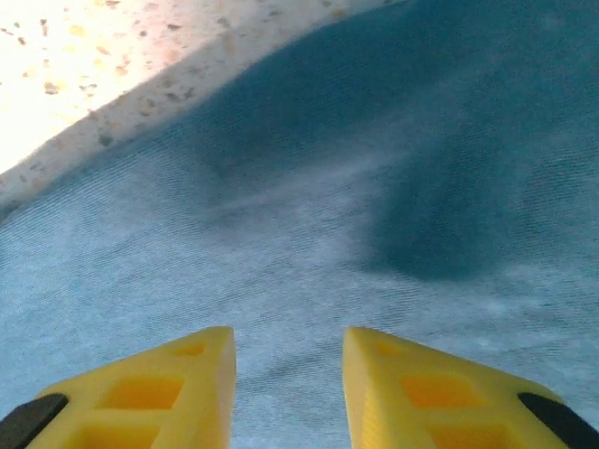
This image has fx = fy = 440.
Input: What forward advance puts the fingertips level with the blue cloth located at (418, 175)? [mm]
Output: Roughly 15 millimetres.
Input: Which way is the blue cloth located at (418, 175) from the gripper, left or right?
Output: Right.
